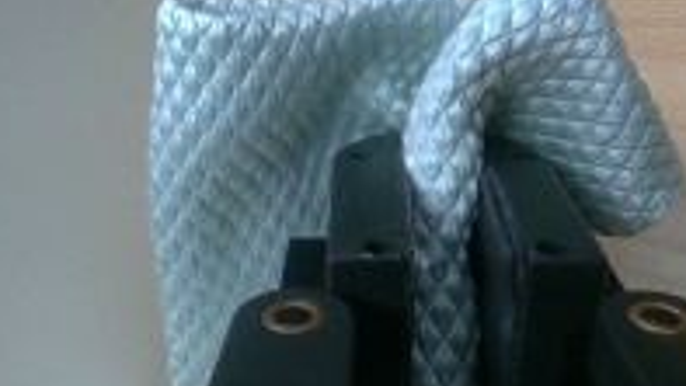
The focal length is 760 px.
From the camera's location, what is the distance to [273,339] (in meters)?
0.069

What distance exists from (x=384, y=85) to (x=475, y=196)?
2.0 cm

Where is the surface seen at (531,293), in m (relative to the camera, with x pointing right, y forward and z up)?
(0.019, 0.075, -0.010)

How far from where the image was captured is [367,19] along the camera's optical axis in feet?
0.311

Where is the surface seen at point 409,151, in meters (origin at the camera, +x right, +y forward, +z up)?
(0.008, 0.093, 0.005)

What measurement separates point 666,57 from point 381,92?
4.14 inches

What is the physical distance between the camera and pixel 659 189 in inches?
4.05

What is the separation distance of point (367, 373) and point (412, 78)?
4.1 centimetres

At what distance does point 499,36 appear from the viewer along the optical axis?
88mm

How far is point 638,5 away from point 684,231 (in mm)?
64

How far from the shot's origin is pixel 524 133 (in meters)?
0.099

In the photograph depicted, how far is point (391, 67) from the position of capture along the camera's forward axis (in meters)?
0.100

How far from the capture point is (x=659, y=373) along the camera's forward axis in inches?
2.51

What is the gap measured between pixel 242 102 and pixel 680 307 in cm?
5.3

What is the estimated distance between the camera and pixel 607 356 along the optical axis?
0.069 metres

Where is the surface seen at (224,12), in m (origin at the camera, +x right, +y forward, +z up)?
(-0.014, 0.090, 0.022)

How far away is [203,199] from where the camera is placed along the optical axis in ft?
0.314
